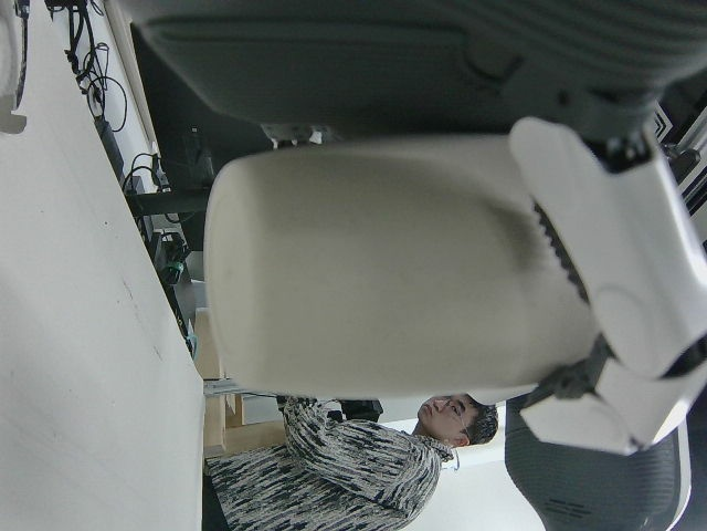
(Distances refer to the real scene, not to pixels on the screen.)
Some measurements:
The vector from point (x=607, y=229) to point (x=273, y=325) has a length of 6.3 centimeters.
The vector from point (x=464, y=187) to point (x=350, y=45) has a length of 4.0 centimeters.
The vector from point (x=34, y=222) to point (x=124, y=138) has a length of 57.2 centimeters.
Point (x=464, y=187) sits 10.6 centimeters from the camera.
Of point (x=42, y=298) and point (x=607, y=229), the one in front from the camera's view is point (x=607, y=229).
In this image, the depth of point (x=273, y=325) is roughly 10.2 centimeters.
